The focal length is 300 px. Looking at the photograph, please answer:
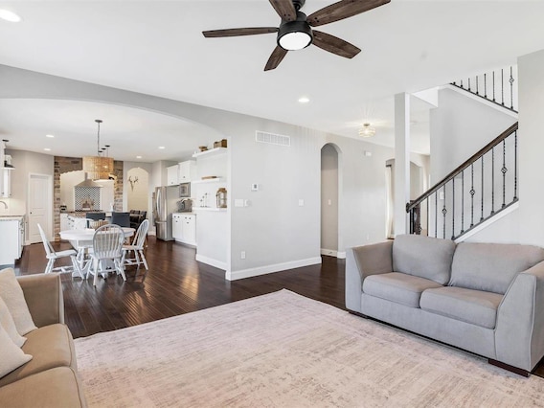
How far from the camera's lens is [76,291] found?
13.4 ft

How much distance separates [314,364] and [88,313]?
8.50ft

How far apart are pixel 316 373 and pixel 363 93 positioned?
3338 mm

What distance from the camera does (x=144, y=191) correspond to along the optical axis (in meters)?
11.7

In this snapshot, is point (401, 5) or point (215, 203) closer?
point (401, 5)

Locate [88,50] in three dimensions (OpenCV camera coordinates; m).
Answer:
(-1.69, -1.42, 2.72)

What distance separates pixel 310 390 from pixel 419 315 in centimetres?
127

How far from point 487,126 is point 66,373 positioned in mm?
5314

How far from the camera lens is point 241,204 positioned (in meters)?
4.84

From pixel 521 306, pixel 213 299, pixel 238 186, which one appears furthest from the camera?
pixel 238 186

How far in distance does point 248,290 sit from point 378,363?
7.20ft

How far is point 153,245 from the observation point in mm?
8463

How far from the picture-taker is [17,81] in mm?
3068

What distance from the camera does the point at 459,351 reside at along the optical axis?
2.50 meters

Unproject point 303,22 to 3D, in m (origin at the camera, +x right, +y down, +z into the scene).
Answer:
(0.20, -1.20, 1.97)

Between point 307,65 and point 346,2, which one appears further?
point 307,65

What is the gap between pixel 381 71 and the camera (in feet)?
10.8

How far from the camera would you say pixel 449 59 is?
3034 mm

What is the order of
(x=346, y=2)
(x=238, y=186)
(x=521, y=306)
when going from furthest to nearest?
(x=238, y=186) > (x=521, y=306) > (x=346, y=2)

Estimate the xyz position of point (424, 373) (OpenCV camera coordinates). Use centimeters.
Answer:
(111, 123, 219)

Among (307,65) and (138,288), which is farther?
(138,288)

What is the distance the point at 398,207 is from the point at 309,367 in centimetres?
257

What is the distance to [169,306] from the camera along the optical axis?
11.7ft
